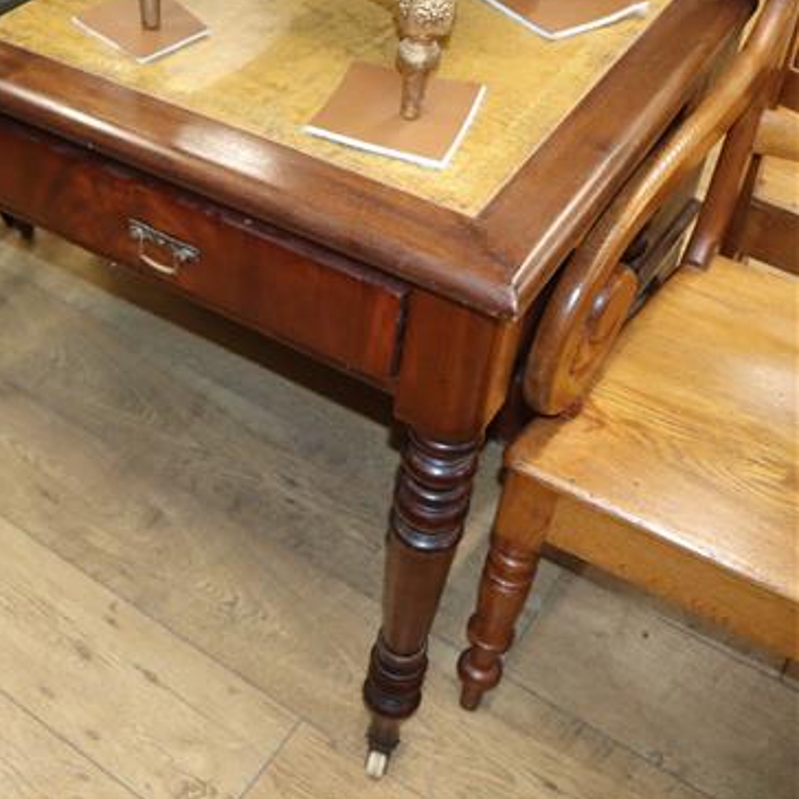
Determine the length of the brown leather swatch at (385, 121). I need it in feet. Tell me briefly. About 0.5 feet.
For this image, determine the depth of the table apron. I need it in feet. Tell me briefly. Approximately 5.8 feet.
What distance is there between the mahogany writing table at (194, 132) and the table apron at (73, 189)? I need it in feet. Tell me briefly. Somewhere around 0.6 feet.
